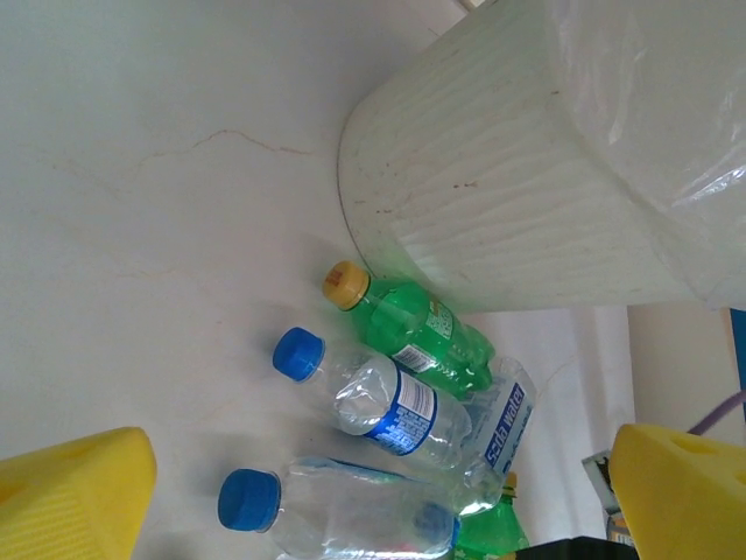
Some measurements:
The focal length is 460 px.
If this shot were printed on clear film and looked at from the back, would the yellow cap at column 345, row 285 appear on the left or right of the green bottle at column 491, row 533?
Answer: Right.
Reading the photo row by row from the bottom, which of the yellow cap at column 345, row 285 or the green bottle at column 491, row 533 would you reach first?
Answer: The green bottle.
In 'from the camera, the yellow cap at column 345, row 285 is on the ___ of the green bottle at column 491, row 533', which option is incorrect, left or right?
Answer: Right.
